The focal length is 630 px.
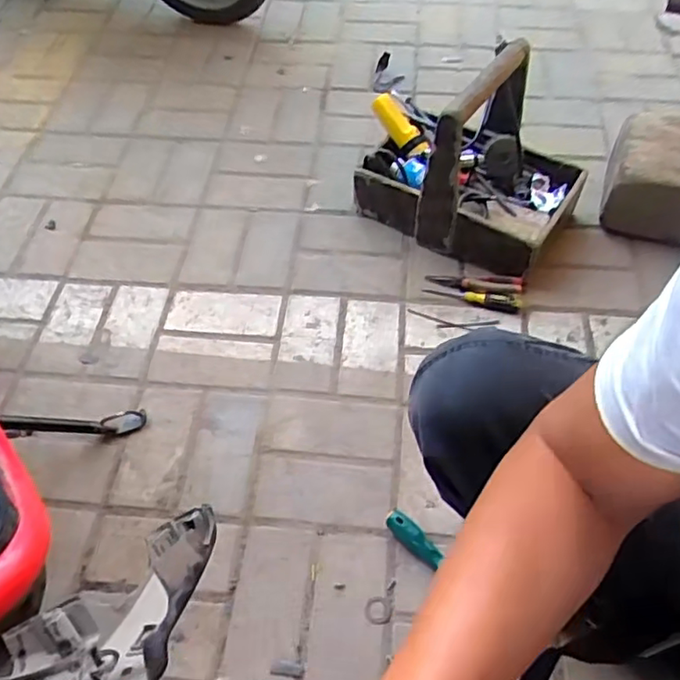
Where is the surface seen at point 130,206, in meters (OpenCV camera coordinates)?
(-0.399, -0.255, 1.198)

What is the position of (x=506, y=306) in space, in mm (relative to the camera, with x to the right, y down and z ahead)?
(276, -55, 1038)

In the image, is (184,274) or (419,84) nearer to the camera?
(184,274)

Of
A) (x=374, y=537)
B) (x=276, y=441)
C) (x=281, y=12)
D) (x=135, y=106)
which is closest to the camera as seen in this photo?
(x=374, y=537)

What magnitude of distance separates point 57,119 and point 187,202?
0.407m

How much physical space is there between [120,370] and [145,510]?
0.789 ft

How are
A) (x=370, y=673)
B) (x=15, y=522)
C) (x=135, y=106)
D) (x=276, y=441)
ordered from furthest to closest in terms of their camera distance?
(x=135, y=106) → (x=276, y=441) → (x=370, y=673) → (x=15, y=522)

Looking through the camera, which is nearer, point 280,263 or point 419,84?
point 280,263

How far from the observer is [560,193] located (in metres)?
1.097

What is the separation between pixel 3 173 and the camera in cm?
125.0

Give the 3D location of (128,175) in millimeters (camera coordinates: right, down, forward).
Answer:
(-424, -330, 1258)

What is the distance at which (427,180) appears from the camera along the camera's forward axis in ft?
3.358

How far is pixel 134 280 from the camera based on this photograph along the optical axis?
3.583ft

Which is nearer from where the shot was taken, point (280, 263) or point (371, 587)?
point (371, 587)

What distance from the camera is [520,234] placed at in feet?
3.419

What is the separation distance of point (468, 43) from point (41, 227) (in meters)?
1.121

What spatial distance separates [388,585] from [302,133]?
94.9cm

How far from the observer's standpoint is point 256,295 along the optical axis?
1078 millimetres

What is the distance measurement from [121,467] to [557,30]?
5.007 ft

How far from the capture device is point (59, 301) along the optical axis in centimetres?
106.7

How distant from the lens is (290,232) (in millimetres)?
1164

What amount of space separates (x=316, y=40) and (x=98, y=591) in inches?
53.36

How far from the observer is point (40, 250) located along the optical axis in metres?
1.142
